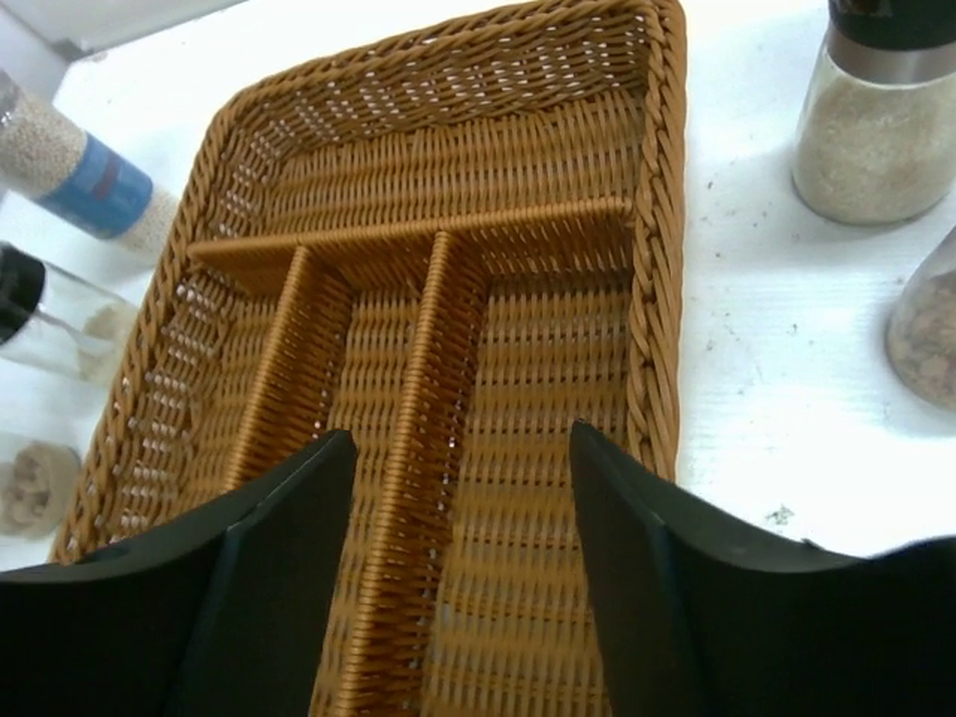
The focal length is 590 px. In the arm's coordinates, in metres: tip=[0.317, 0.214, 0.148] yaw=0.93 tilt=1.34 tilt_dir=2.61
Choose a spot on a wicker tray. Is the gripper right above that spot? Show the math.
Wicker tray: pixel (423, 253)
Where the gripper would land: (588, 522)
Gap right in the picture ≈ -0.060 m
Gap up in the picture ≈ 0.129 m
Picture right, in the arm's axes = (cos(yaw), sin(yaw)) = (cos(0.93), sin(0.93)) = (0.598, 0.802)
Picture up, in the arm's axes = (-sin(yaw), cos(yaw)) = (-0.802, 0.598)
Move = gap right × picture right + gap up × picture up = -0.060 × (0.598, 0.802) + 0.129 × (-0.802, 0.598) = (-0.139, 0.029) m
Target = tip + move = (0.317, 0.214) + (-0.139, 0.029) = (0.178, 0.243) m
Distance to move = √((-0.139)² + 0.029²) = 0.142 m
Lined up (within 0.02 m)? 0.142 ≥ 0.02, so no
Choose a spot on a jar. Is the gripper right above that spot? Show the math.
Jar: pixel (67, 327)
Where the gripper would land: (588, 522)
Gap right in the picture ≈ -0.292 m
Gap up in the picture ≈ 0.128 m
Picture right, in the arm's axes = (cos(yaw), sin(yaw)) = (cos(0.93), sin(0.93)) = (0.598, 0.802)
Picture up, in the arm's axes = (-sin(yaw), cos(yaw)) = (-0.802, 0.598)
Move = gap right × picture right + gap up × picture up = -0.292 × (0.598, 0.802) + 0.128 × (-0.802, 0.598) = (-0.277, -0.158) m
Target = tip + move = (0.317, 0.214) + (-0.277, -0.158) = (0.040, 0.056) m
Distance to move = √((-0.277)² + (-0.158)²) = 0.319 m
Lined up (within 0.02 m)? 0.319 ≥ 0.02, so no
